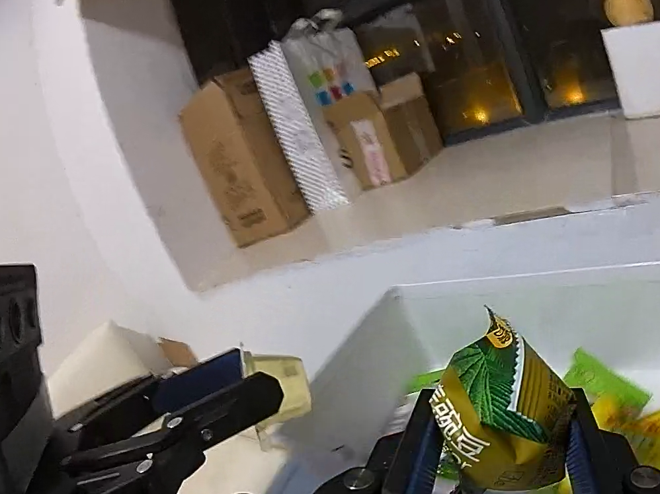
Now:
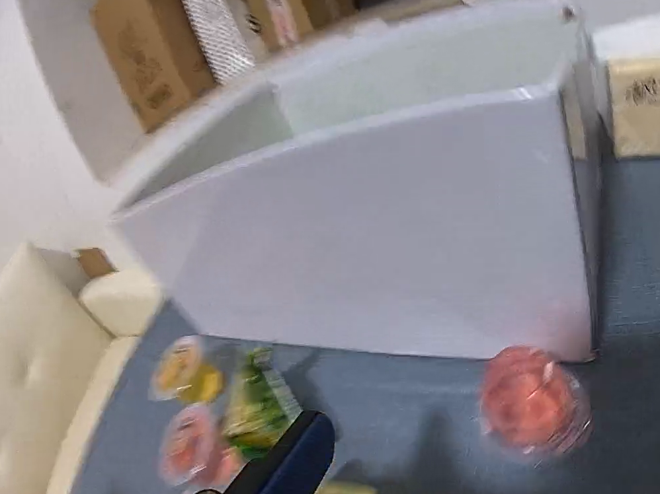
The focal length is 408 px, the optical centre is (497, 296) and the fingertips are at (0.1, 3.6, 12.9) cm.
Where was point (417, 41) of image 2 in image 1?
[538, 285]
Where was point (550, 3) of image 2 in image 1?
[657, 260]
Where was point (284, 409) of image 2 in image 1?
out of view
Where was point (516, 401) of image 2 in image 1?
out of view
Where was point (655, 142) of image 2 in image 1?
out of view
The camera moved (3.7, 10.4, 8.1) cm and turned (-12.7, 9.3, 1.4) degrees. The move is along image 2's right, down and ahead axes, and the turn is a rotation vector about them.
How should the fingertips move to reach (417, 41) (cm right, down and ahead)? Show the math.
In image 1: (538, 285)
Lens distortion: too large to triangulate
Estimated depth ≈ 25.6 cm
Right of the camera ≈ -6.0 cm
Down from the camera ≈ -19.0 cm
From the fingertips = (right, down, depth) - fingertips = (-6.0, -19.0, 25.6) - (0.1, 3.6, 12.9) = (-6.1, -22.6, 12.7) cm
Between the fingers? no
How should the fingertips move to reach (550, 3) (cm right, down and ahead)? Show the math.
In image 1: (657, 260)
Lens distortion: too large to triangulate
Estimated depth ≈ 22.1 cm
Right of the camera ≈ 3.6 cm
Down from the camera ≈ -19.8 cm
From the fingertips = (right, down, depth) - fingertips = (3.6, -19.8, 22.1) - (0.1, 3.6, 12.9) = (3.5, -23.4, 9.2) cm
Between the fingers? no
